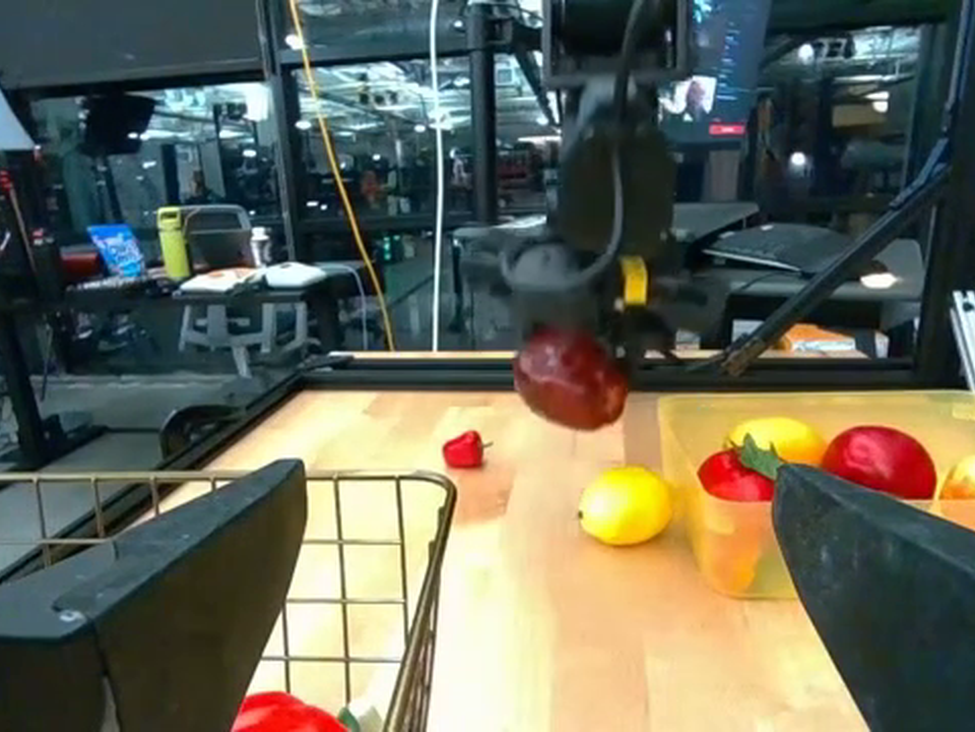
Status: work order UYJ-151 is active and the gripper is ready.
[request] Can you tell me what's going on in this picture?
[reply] A robot arm holds a dark red, rounded object above a wooden tabletop that has a wire basket on the left and a yellowish bin of fruit-like items on the right.
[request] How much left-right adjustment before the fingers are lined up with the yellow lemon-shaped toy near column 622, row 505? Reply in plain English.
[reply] The horizontal offset in the image from the tool tip to the yellow lemon-shaped toy near column 622, row 505 is 3 inches right.
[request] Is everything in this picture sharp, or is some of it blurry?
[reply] Some of it is blurry, most noticeably the dark robot arm and the reddish object it is holding.
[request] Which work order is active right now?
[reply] The active work order is UYJ-151.
